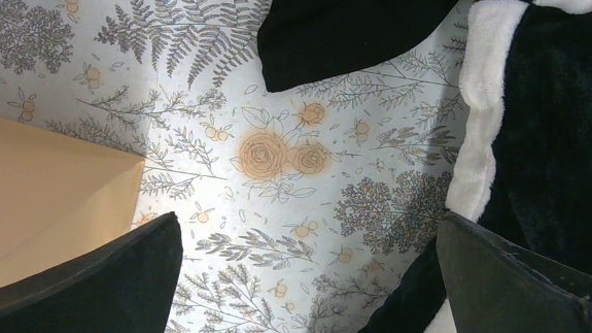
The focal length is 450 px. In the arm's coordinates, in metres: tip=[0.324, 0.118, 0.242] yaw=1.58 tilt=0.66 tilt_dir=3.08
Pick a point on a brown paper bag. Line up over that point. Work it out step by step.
Brown paper bag: pixel (2, 197)
Spot straight below the gripper: (296, 128)
Gap right in the image ≈ -0.154 m
Gap up in the image ≈ -0.014 m
Image right, in the arm's axes = (cos(yaw), sin(yaw)) = (cos(1.58), sin(1.58)) = (-0.009, 1.000)
Image up, in the arm's axes = (-sin(yaw), cos(yaw)) = (-1.000, -0.009)
Move = gap right × image right + gap up × image up = -0.154 × (-0.009, 1.000) + (-0.014) × (-1.000, -0.009) = (0.015, -0.154) m
Target = tip + move = (0.324, 0.118) + (0.015, -0.154) = (0.339, -0.036) m
Length of the move = √(0.015² + (-0.154)²) = 0.155 m
Lined up before moving (within 0.02 m)? 0.155 ≥ 0.02, so no
